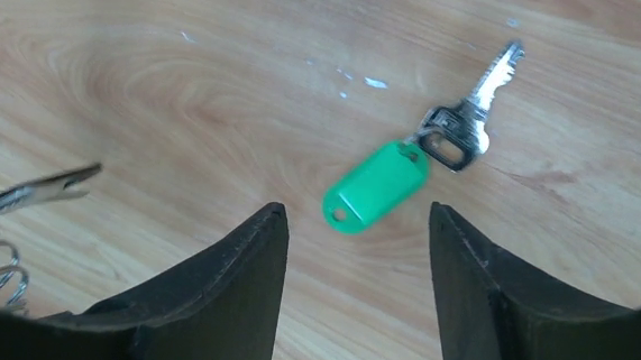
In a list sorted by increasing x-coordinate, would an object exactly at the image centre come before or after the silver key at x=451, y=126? before
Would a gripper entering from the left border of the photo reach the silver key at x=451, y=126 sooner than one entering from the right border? no
